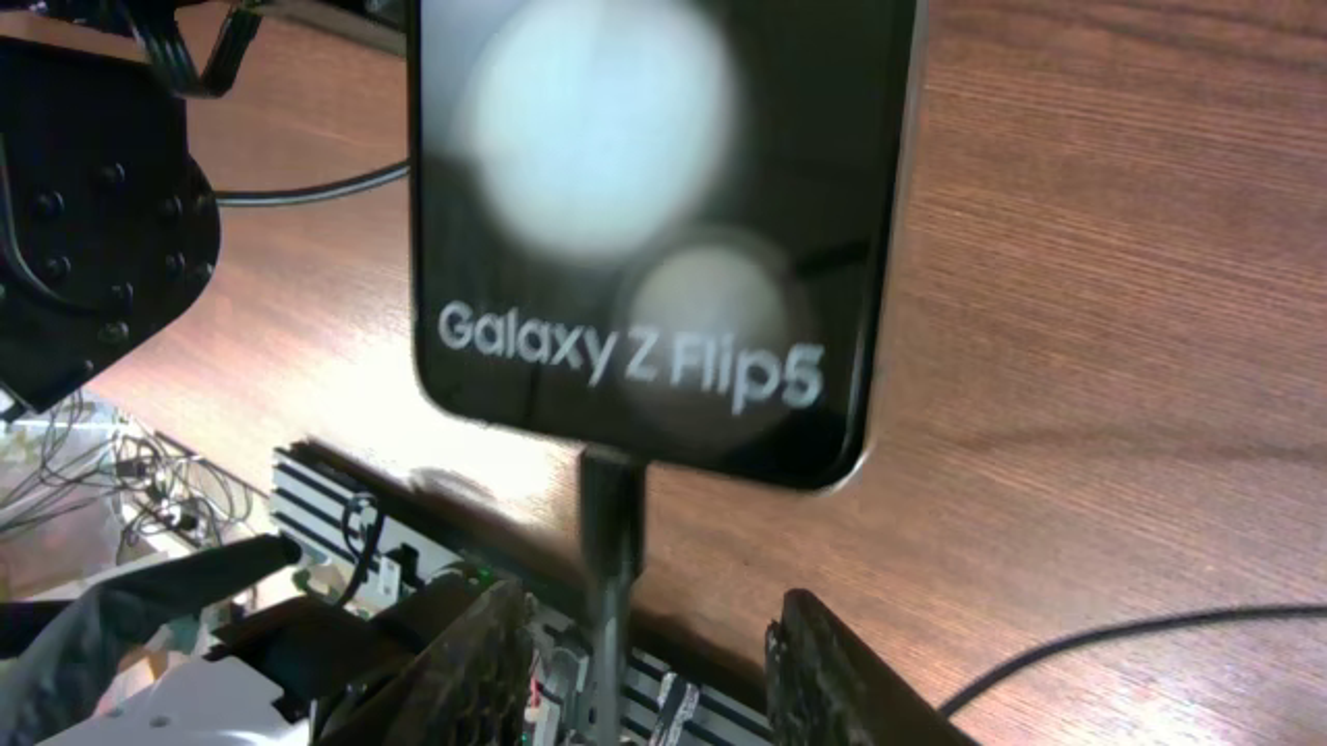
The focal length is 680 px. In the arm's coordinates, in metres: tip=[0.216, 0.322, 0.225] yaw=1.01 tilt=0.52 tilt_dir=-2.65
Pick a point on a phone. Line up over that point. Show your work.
Phone: at (656, 137)
Spot straight below the gripper: (891, 368)
Offset right in the image ≈ 0.000 m
Offset up in the image ≈ 0.065 m
Image right, in the arm's axes = (cos(yaw), sin(yaw)) = (cos(1.01), sin(1.01)) = (0.532, 0.847)
Image up, in the arm's axes = (-sin(yaw), cos(yaw)) = (-0.847, 0.532)
Move = offset right * image right + offset up * image up = 0.000 * (0.532, 0.847) + 0.065 * (-0.847, 0.532) = (-0.055, 0.035) m
New position = tip + move = (0.216, 0.322) + (-0.055, 0.035) = (0.161, 0.357) m
Length of the move = sqrt((-0.055)^2 + 0.035^2) = 0.065 m
Lined up to begin with (within 0.02 m)? 0.065 >= 0.02, so no
